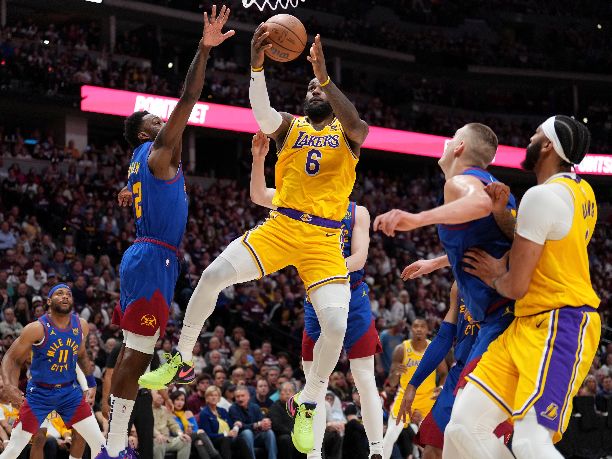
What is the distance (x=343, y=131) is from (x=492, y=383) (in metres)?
2.57

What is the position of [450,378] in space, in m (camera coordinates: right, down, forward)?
(1.06, 1.09, 5.17)

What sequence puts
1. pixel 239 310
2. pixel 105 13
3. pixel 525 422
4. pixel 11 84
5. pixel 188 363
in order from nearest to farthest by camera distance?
pixel 525 422 → pixel 188 363 → pixel 239 310 → pixel 11 84 → pixel 105 13

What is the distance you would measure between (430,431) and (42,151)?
57.1 ft

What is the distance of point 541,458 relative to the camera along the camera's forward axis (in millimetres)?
3638

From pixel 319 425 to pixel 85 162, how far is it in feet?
51.3

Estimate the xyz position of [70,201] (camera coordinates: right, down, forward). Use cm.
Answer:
(-595, -69, 1766)

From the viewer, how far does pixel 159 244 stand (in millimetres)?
5543

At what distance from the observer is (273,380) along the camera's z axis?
38.9 ft

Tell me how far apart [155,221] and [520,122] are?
2964cm

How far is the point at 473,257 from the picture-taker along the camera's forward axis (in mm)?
4214

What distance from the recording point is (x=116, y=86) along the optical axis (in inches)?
828

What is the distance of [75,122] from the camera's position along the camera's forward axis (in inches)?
853

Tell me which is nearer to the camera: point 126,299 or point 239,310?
point 126,299

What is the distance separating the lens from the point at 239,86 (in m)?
25.5

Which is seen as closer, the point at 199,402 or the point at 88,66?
the point at 199,402

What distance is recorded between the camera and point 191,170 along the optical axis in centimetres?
2352

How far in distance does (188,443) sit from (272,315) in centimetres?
642

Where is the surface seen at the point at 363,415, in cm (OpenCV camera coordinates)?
(53, 170, 648)

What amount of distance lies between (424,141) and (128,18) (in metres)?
11.6

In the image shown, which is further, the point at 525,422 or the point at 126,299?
the point at 126,299

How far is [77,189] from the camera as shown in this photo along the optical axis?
18.2 meters

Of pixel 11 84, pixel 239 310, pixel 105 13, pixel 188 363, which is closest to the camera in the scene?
pixel 188 363
